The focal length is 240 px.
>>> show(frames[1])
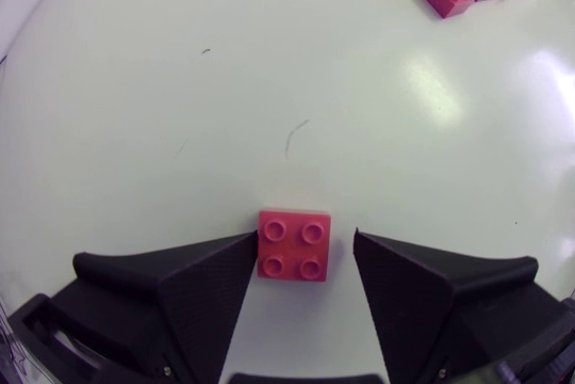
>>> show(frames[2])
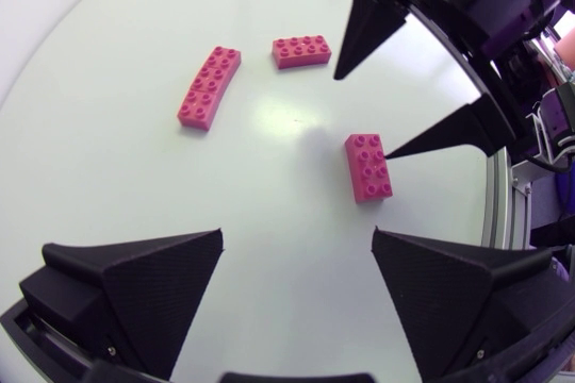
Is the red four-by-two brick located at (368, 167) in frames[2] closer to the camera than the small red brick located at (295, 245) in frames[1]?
No
